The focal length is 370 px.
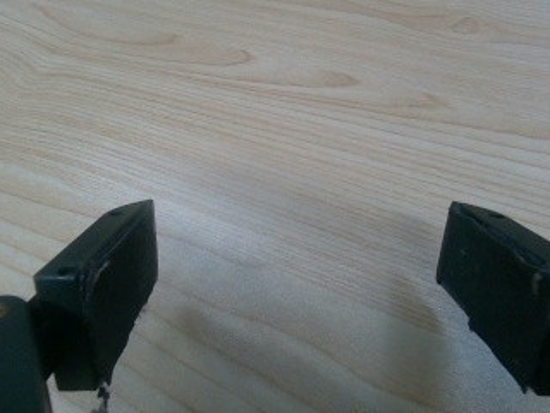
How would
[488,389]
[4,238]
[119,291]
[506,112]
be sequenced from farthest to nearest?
1. [506,112]
2. [4,238]
3. [488,389]
4. [119,291]

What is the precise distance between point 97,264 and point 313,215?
7.6 cm

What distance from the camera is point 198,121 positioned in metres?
0.15

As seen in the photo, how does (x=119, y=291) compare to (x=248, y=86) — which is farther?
(x=248, y=86)

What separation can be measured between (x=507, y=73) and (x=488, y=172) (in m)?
0.06

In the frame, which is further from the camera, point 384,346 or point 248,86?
point 248,86

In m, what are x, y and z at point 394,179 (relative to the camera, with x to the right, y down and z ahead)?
(0.042, -0.010, 0.135)

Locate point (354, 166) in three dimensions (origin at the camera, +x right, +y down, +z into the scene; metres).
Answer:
(0.029, -0.015, 0.138)

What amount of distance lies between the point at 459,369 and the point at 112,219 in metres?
0.10

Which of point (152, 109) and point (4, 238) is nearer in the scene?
point (4, 238)

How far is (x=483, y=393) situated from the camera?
0.317ft

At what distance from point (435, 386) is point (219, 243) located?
7.3 cm

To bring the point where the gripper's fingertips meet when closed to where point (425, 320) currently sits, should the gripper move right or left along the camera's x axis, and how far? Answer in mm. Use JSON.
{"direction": "right", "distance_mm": 38}

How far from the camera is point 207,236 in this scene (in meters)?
0.12

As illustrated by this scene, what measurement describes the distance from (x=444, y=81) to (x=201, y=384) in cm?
15.1

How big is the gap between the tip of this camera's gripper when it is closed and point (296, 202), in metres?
0.02

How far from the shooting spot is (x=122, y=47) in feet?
0.60

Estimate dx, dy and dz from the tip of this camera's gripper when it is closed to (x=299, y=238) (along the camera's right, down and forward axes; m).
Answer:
(0.004, 0.004, 0.010)

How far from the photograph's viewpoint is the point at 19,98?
16.4 cm

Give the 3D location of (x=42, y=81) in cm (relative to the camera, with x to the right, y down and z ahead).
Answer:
(-11.0, -5.9, 17.1)

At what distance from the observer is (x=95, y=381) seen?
0.07 m

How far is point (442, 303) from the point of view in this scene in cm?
11.0

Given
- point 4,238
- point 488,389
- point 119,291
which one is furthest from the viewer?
point 4,238

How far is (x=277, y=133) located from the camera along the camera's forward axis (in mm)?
148

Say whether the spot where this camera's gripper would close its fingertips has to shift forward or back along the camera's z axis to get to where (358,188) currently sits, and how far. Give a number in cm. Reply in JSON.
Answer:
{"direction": "forward", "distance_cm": 2.0}

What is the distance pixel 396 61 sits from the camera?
171mm

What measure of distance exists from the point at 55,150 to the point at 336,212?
0.11m
